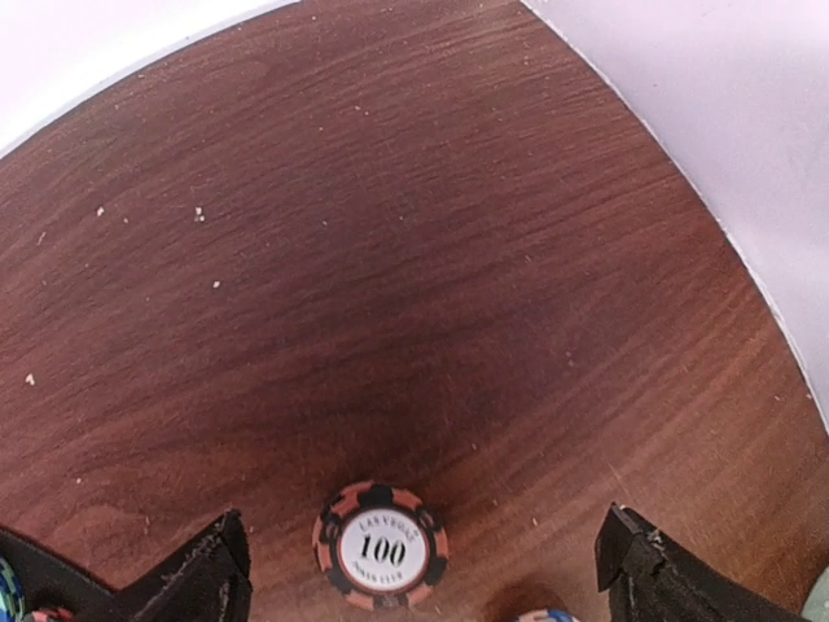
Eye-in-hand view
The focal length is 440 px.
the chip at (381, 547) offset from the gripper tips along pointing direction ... 1.8 centimeters.
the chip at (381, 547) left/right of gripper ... Left.
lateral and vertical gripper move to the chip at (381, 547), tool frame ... Left: 1.4 centimeters, down: 2.7 centimeters.
